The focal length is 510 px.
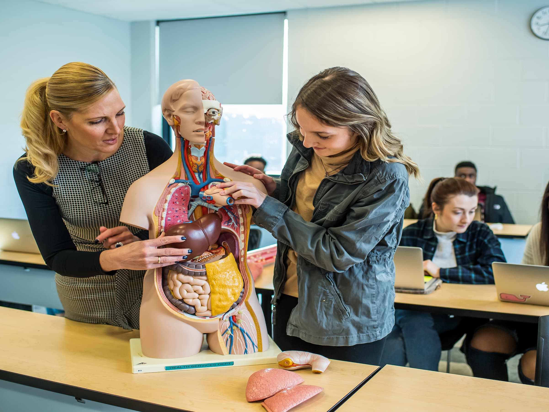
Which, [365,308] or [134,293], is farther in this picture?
[134,293]

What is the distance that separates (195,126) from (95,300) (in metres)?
0.70

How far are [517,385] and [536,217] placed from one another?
156 inches

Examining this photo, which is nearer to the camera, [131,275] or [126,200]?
[126,200]

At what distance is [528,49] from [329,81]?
413 centimetres

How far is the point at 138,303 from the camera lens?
1.60 m

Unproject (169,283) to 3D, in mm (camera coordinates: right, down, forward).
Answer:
(-267, 196, 1306)

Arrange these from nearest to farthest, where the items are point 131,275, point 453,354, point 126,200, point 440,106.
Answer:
1. point 126,200
2. point 131,275
3. point 453,354
4. point 440,106

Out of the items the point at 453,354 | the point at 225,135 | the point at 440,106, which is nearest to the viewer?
the point at 453,354

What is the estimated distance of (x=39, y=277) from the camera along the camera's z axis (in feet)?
9.50

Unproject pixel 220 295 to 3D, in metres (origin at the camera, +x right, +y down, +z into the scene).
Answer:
(-0.14, 0.23, 1.33)

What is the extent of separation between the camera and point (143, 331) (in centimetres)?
134

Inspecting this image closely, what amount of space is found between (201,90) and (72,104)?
1.08 ft

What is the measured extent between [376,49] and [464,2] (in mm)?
911

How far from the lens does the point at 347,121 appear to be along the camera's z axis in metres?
1.21

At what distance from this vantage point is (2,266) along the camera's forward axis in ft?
9.93

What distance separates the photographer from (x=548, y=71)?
4508 mm

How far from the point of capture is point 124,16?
576 cm

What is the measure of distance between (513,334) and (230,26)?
4556mm

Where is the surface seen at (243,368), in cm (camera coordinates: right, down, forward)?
(-8, 43, 134)

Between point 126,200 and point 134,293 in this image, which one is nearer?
point 126,200

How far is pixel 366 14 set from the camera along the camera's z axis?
507 cm

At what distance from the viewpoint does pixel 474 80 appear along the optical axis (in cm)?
476
